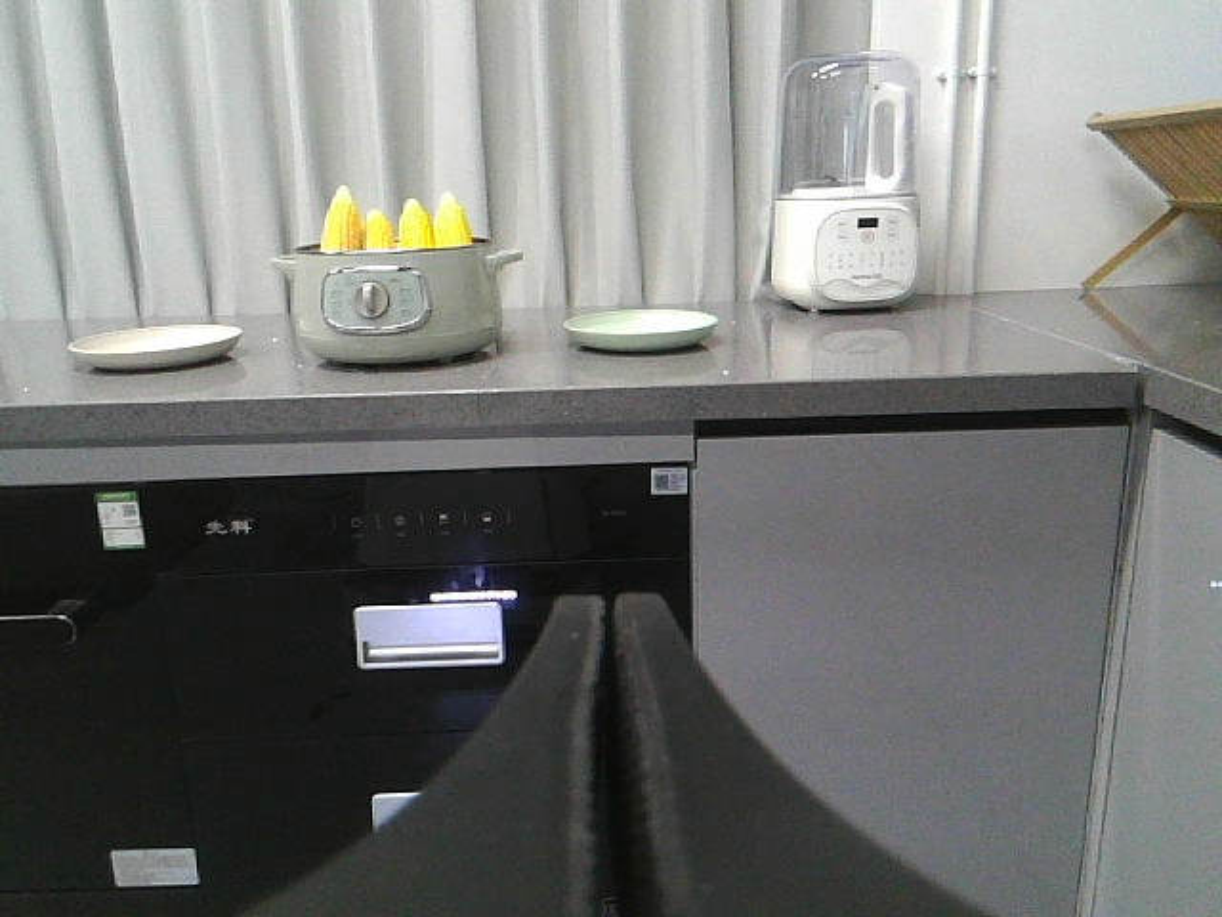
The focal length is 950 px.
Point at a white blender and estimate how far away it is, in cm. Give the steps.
Location: (844, 182)
Edge pixels: (844, 54), (844, 310)
Span in pixels = 310 - 54 = 256 px
Real span ≈ 37.2 cm
Depth = focal length × real span / span in pixels = 950 × 37.2 / 256 = 138.0 cm
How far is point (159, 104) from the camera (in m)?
1.521
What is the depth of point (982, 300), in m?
1.502
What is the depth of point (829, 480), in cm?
102.0
